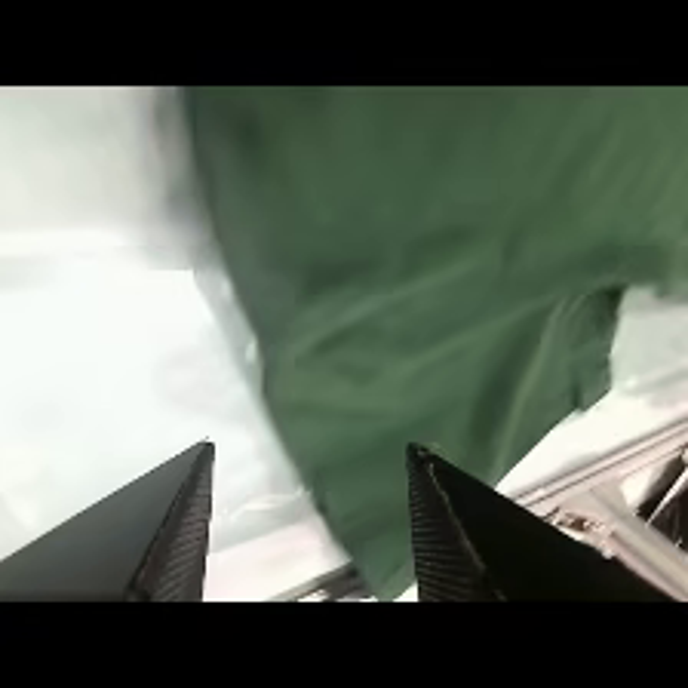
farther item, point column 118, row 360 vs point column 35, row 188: point column 118, row 360
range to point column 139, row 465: 9.9 inches
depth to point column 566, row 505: 20.3 inches
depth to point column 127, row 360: 8.6 inches
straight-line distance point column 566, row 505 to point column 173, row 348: 14.8 inches
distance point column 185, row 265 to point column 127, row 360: 1.3 inches
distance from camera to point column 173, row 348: 9.0 inches
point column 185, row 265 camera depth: 8.4 inches
